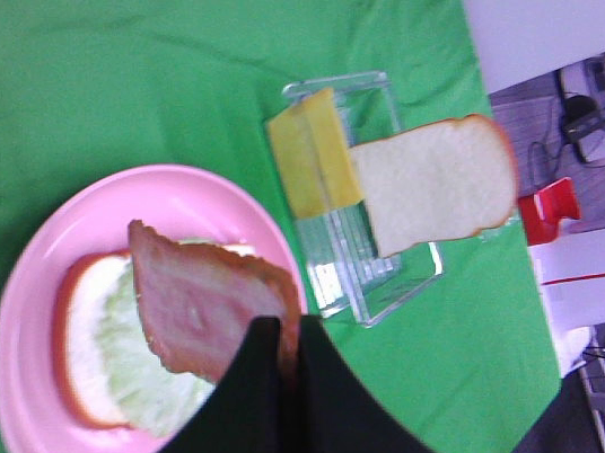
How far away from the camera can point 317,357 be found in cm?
9.7

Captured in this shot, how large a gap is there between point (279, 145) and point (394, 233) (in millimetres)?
141

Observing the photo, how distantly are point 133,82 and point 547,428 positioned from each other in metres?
2.493

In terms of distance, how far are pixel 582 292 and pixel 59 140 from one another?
1882 mm

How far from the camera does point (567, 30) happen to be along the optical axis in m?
0.738

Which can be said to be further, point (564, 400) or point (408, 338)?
point (564, 400)

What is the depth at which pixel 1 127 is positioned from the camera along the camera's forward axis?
0.306m

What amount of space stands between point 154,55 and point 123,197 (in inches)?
4.62

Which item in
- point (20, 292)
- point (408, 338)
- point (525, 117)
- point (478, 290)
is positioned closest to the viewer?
point (20, 292)

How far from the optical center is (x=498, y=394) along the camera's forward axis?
64.6 cm

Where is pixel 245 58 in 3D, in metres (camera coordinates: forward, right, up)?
(0.453, -0.047, 0.139)

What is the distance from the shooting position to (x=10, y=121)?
31.0 centimetres

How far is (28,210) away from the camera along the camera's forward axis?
30.8 cm

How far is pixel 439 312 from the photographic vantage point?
592mm

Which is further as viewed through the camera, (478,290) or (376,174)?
(478,290)

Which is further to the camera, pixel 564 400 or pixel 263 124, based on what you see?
pixel 564 400

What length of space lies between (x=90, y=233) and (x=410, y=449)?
28.5 centimetres

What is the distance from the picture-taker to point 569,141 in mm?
3231

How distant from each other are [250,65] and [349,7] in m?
0.177

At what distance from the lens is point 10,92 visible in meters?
0.312

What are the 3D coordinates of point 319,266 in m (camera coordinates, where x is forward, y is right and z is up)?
(0.460, 0.014, -0.033)

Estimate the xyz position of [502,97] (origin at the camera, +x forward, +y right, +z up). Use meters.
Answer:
(2.713, 0.960, 0.622)

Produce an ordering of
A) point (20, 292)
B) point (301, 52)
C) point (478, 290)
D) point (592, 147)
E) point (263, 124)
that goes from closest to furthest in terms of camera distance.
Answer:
point (20, 292) < point (263, 124) < point (301, 52) < point (478, 290) < point (592, 147)
